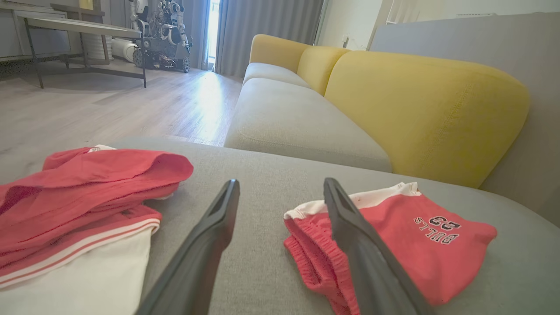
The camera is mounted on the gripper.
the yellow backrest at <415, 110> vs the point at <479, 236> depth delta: 428 millimetres
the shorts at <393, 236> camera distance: 275 millimetres
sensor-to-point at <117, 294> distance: 171 millimetres
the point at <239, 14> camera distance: 3103 millimetres
